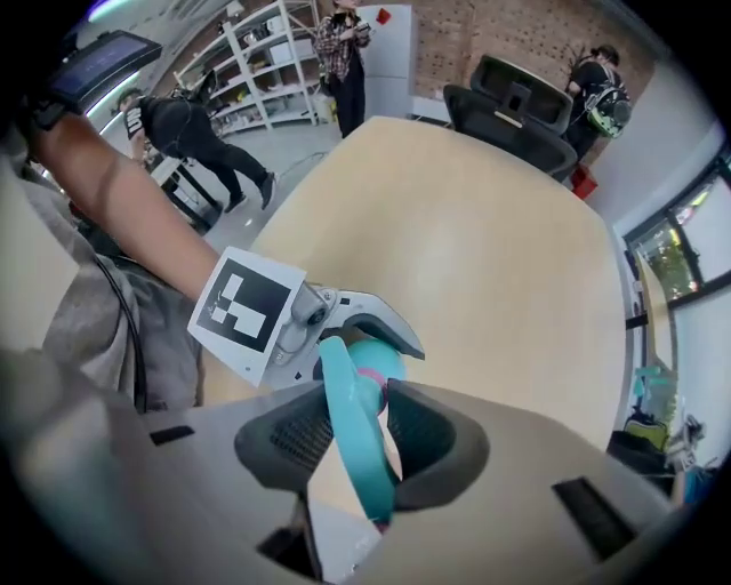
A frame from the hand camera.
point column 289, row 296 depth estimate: 12.3cm
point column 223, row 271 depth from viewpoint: 10.4cm
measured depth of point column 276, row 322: 11.8cm
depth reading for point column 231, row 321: 10.4cm
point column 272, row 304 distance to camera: 11.7cm
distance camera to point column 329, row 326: 16.8cm
